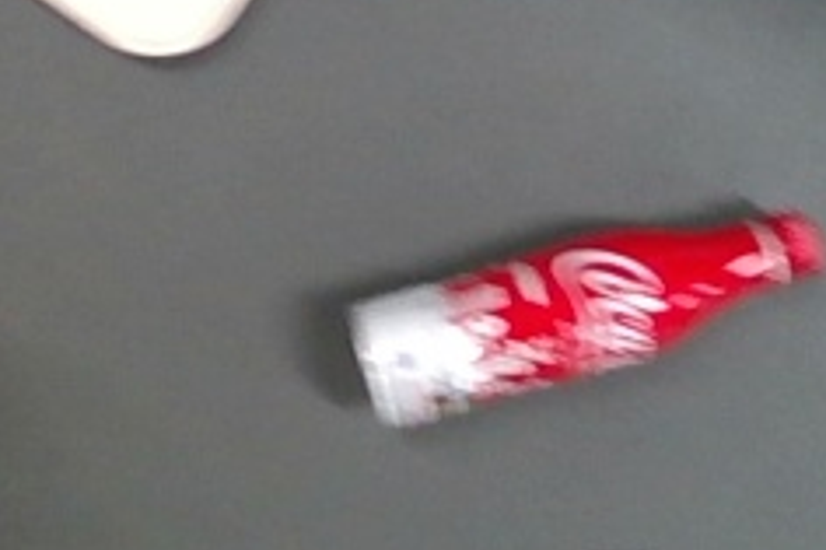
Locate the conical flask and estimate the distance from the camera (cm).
Not in this picture

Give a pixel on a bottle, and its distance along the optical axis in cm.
x=579, y=310, 53.2 centimeters

